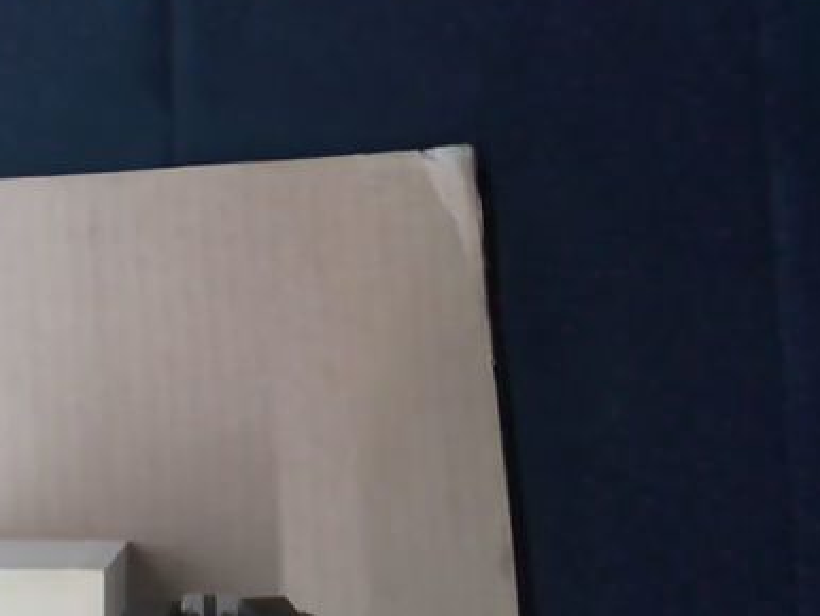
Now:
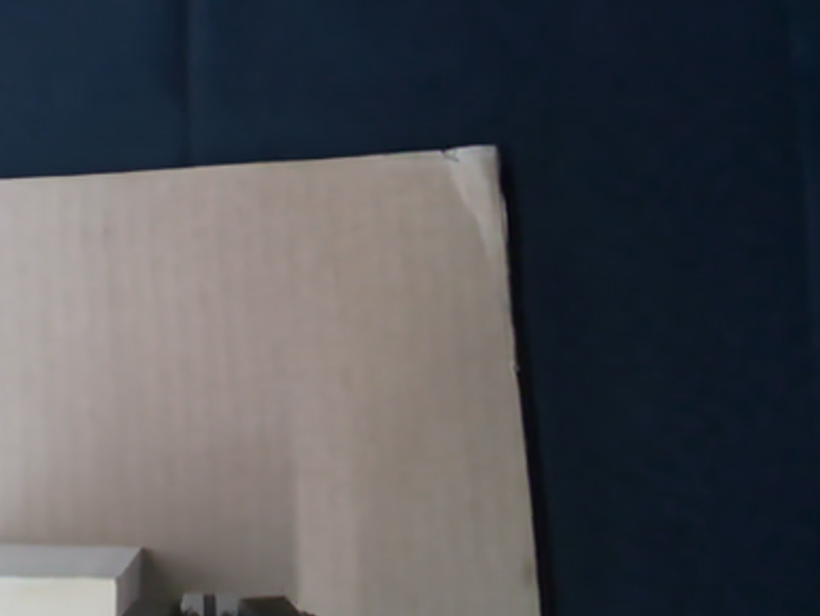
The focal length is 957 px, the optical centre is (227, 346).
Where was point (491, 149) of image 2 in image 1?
[468, 149]
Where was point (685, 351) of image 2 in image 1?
[657, 345]
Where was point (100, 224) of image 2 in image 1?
[86, 222]
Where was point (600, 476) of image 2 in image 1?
[575, 467]
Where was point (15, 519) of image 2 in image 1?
[4, 514]
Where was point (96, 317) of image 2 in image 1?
[82, 314]
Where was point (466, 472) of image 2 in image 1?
[445, 464]
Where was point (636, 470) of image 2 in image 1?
[610, 461]
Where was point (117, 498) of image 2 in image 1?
[104, 492]
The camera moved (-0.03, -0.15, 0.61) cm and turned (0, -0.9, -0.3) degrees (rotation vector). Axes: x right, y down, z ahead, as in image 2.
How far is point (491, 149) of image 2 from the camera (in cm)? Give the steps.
In image 1: (468, 149)
Lens distortion: small
Corrected for the turn = (468, 149) rotated by (0, 0.9, 0.3) degrees = (485, 150)
Disparity in x = 485 − 491 = -6 px, too small to triangulate
Estimated depth ≈ 33.0 cm
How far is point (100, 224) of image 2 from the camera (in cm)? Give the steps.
In image 1: (86, 222)
Lens distortion: small
Corrected for the turn = (86, 222) rotated by (0, 0.9, 0.3) degrees = (102, 222)
Disparity in x = 102 − 100 = 2 px, too small to triangulate
Estimated depth ≈ 33.0 cm
